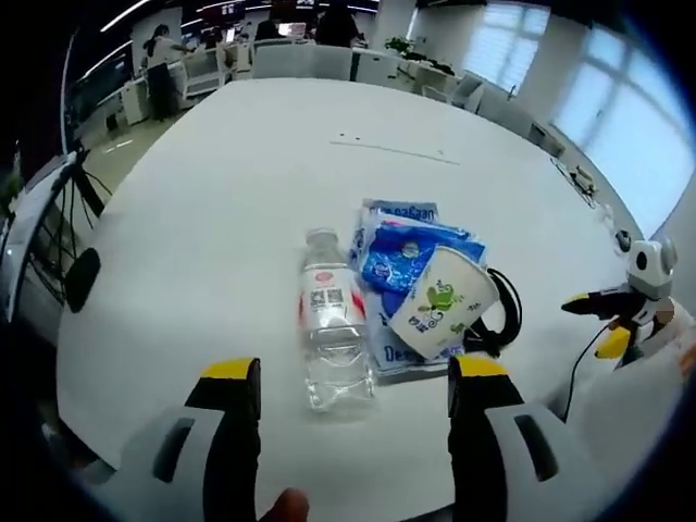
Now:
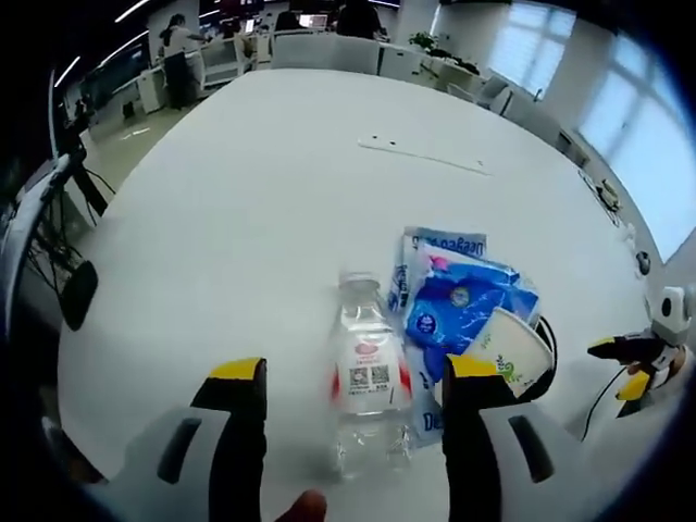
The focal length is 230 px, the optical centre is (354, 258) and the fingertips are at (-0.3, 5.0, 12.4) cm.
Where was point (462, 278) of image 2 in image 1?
[408, 231]
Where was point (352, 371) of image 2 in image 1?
[312, 293]
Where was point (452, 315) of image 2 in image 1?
[404, 264]
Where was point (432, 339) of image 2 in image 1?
[387, 284]
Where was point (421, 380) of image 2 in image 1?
[380, 318]
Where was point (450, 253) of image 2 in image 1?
[403, 219]
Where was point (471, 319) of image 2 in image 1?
[421, 266]
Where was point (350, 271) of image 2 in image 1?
[312, 229]
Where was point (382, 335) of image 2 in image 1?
[337, 269]
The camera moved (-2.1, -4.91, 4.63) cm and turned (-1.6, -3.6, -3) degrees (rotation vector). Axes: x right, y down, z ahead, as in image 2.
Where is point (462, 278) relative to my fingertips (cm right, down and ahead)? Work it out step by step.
Match in image 1: (408, 231)
Lens distortion: small
With the camera's turn undone = (408, 231) rotated by (1.6, 3.6, 3) degrees = (425, 227)
Parallax in y = 227 - 278 = -51 px
Pixels from centre = 227 - 258 = -31 px
Depth = (focal length * move down - pixels from centre * move ahead) / parallax = (230 * (-4.91) - (-31) * 4.63) / (-51) = (-1129.3 - (-143.53)) / (-51) = -985.77 / (-51) = 19.3 cm
Right of the camera ~ 9.8 cm
Down from the camera ~ 1.9 cm
Offset = (right, down, depth) - fingertips = (9.8, 1.9, 19.3) - (-0.3, 5.0, 12.4) = (10.1, -3.1, 6.9) cm
Between the fingers? no
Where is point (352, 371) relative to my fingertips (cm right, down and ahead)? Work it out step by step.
Match in image 1: (312, 293)
Lens distortion: too large to triangulate
Depth by eye ~ 13.0 cm
Right of the camera ~ -0.1 cm
Down from the camera ~ 7.0 cm
Offset = (right, down, depth) - fingertips = (-0.1, 7.0, 13.0) - (-0.3, 5.0, 12.4) = (0.2, 2.0, 0.6) cm
Between the fingers? no
